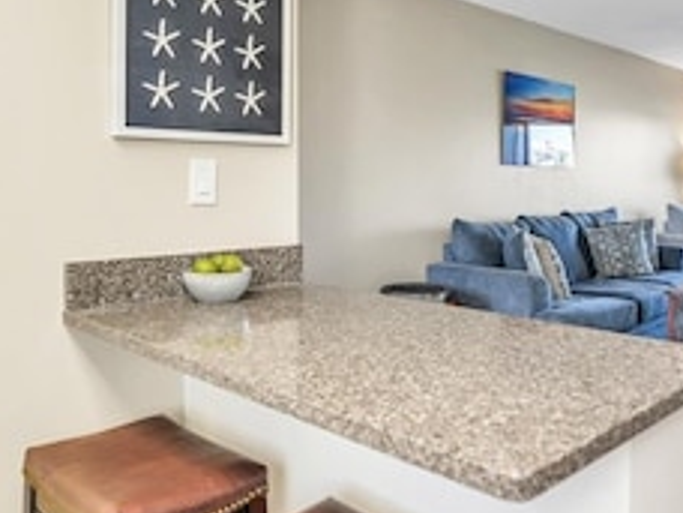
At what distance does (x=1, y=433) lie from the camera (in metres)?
1.66

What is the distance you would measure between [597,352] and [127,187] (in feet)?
3.83

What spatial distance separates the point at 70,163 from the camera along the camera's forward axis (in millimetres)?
1678

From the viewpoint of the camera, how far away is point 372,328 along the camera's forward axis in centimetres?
149

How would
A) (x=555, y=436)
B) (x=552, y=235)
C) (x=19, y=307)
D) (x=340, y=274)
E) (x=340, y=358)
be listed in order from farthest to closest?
1. (x=552, y=235)
2. (x=340, y=274)
3. (x=19, y=307)
4. (x=340, y=358)
5. (x=555, y=436)

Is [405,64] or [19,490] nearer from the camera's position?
[19,490]

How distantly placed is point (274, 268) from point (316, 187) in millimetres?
1781

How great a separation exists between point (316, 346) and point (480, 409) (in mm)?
451

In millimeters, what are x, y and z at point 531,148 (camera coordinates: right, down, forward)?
(1463, -839, 5098)

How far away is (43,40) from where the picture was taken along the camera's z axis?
1605mm

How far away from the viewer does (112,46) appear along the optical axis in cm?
168

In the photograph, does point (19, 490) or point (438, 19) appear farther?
point (438, 19)

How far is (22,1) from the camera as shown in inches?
61.8

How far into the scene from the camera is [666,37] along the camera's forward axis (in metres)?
5.29

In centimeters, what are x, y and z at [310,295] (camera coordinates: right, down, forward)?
(-7, 9, 194)

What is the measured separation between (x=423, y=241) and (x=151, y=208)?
2.81m

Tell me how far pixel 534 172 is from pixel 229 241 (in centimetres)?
372

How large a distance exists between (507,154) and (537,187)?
0.49 metres

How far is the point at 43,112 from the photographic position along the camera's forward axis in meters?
1.63

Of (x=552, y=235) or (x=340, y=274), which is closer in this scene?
(x=340, y=274)

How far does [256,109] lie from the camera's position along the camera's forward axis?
1925 mm

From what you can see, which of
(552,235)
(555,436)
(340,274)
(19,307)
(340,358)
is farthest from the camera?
(552,235)

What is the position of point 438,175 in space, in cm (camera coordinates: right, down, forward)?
(66, -55, 447)
